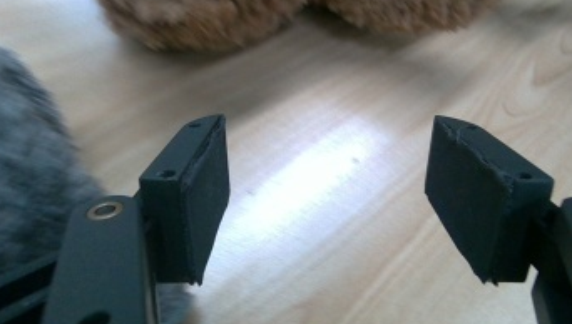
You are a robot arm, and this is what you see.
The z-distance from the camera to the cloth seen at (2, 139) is 0.11 meters.
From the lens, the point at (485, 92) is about 0.22 meters away.
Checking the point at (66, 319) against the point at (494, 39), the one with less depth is the point at (66, 319).
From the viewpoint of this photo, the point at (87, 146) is 0.17 meters away.
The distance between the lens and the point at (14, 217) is 0.11 meters.
